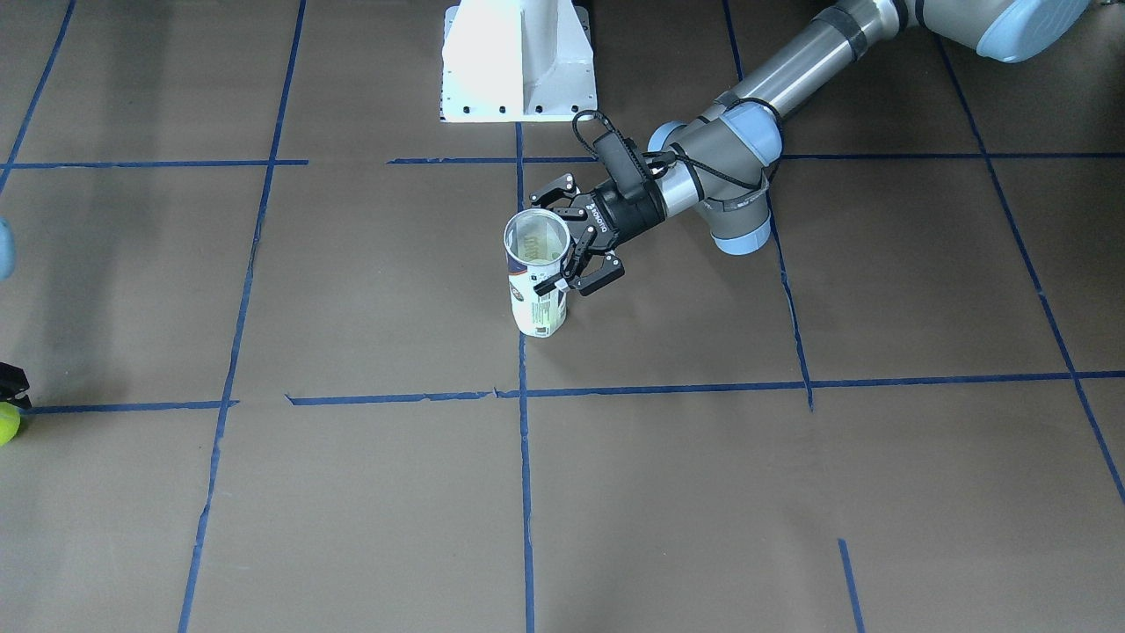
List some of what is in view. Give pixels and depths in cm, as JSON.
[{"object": "clear tennis ball can", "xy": [537, 241], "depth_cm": 76.2}, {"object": "yellow Wilson tennis ball", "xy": [533, 245], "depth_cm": 76.5}]
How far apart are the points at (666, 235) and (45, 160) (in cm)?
98.0
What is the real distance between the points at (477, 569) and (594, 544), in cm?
14.7
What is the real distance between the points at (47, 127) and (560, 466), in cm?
98.0
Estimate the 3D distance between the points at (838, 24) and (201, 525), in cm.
102.8
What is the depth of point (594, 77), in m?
1.060
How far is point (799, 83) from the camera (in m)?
0.809
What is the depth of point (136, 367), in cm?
82.2
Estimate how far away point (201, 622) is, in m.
0.704
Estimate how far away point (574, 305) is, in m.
0.889
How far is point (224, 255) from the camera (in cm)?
90.4
